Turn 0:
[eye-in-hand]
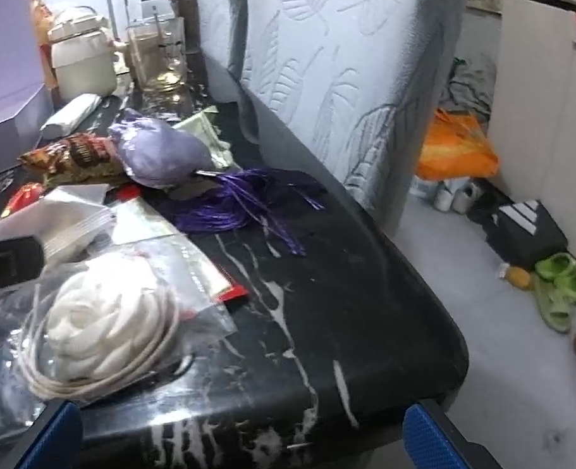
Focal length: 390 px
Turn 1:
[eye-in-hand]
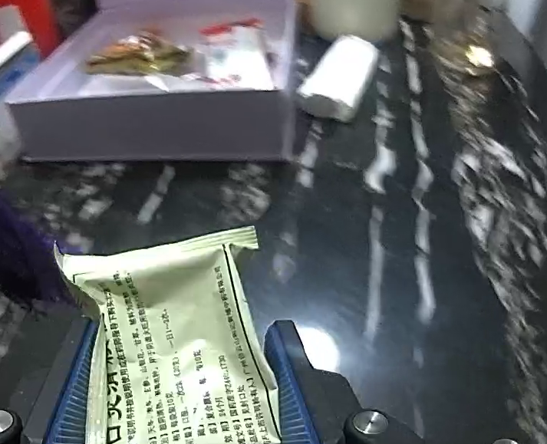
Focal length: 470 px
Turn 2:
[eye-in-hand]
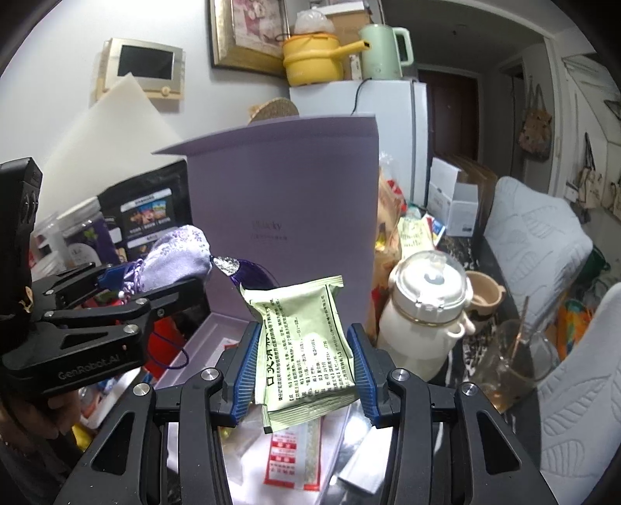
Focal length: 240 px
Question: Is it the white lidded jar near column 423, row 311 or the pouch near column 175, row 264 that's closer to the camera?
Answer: the pouch

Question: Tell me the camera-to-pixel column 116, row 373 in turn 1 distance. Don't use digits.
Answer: ten centimetres

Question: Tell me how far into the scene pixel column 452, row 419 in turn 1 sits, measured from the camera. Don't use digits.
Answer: twenty centimetres

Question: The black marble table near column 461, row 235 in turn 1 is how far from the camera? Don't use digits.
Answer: twenty-eight centimetres

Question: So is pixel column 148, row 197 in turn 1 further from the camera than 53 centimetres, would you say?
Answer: no

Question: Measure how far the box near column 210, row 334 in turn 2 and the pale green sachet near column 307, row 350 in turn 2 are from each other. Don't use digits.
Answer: twenty-seven centimetres

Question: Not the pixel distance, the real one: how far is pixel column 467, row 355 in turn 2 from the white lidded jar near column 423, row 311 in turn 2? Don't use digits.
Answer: eighteen centimetres

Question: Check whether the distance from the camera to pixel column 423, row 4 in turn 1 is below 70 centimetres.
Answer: yes

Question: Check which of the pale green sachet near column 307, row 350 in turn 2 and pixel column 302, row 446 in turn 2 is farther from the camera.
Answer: pixel column 302, row 446 in turn 2

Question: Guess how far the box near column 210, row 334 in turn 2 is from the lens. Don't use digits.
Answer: thirty-two centimetres

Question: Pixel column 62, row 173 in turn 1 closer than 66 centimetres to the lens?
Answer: yes

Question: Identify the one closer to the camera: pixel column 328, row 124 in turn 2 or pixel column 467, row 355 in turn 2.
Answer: pixel column 328, row 124 in turn 2

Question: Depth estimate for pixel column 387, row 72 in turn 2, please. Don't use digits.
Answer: fifty-nine centimetres

